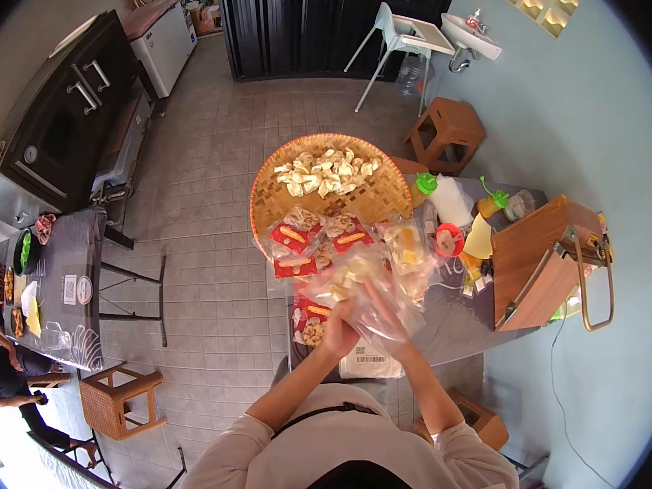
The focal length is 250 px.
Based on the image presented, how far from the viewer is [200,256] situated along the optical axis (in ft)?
4.46

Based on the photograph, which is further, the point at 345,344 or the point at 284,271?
the point at 284,271

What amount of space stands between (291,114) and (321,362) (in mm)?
1795

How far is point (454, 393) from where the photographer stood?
1156 millimetres

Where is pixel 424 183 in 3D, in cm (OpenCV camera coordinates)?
(27.0, -16.6, 63.8)

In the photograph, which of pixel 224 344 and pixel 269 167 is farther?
pixel 224 344

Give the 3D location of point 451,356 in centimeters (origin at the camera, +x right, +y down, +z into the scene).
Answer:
(37.9, 33.0, 62.8)

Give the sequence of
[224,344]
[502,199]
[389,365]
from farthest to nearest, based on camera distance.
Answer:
[224,344]
[502,199]
[389,365]

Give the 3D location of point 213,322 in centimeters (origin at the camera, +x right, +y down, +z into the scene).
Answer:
(-62.2, 43.2, 124.6)

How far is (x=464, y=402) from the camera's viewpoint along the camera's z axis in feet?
3.43

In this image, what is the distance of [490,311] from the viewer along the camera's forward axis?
0.68 meters

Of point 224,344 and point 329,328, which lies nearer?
point 329,328

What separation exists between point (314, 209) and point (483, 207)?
57.9cm

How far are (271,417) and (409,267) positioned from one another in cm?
45.6

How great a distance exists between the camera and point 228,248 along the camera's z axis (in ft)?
4.61

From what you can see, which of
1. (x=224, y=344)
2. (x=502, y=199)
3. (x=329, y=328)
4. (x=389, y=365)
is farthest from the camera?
(x=224, y=344)

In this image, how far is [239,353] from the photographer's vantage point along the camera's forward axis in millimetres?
1226

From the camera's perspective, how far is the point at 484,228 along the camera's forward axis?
724mm

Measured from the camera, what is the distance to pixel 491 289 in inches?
27.34

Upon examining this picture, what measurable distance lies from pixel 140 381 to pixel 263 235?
1.28 m

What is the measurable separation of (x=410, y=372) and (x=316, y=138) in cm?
66.1

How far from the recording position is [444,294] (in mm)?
683

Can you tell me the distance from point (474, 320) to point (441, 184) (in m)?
0.45
